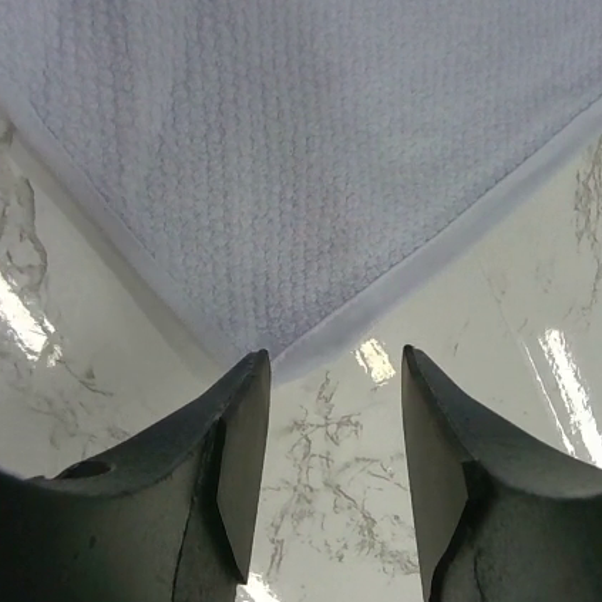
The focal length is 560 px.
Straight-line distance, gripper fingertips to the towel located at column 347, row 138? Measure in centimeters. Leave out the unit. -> 8.7
